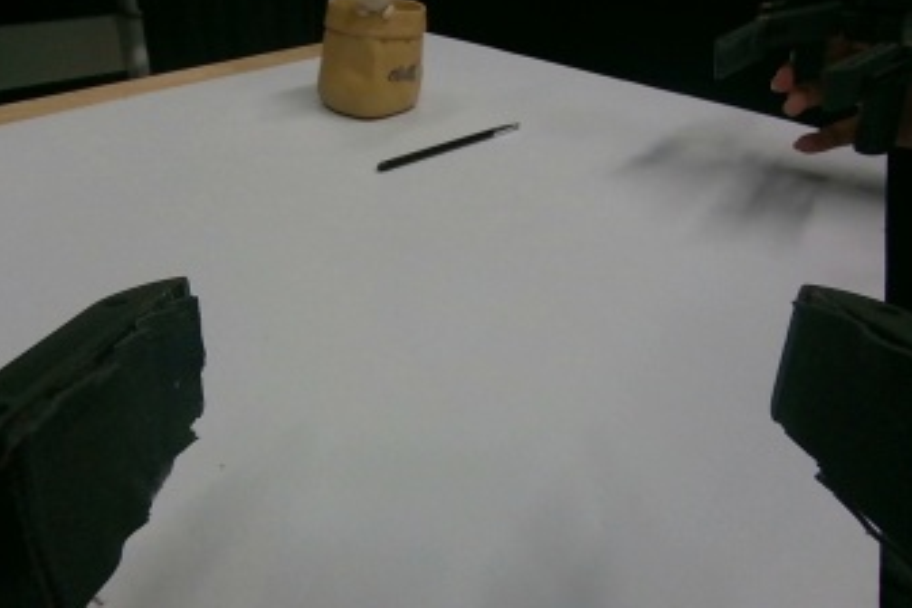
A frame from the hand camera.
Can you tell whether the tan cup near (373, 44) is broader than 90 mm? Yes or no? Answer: No.
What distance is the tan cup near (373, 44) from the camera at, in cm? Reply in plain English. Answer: Relative to the camera, the tan cup near (373, 44) sits at a depth of 42 cm.
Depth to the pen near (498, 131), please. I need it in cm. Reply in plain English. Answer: The pen near (498, 131) lies at roughly 46 cm from the camera.
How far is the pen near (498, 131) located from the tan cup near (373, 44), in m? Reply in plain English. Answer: A string stretched from the pen near (498, 131) to the tan cup near (373, 44) would measure 0.11 m.
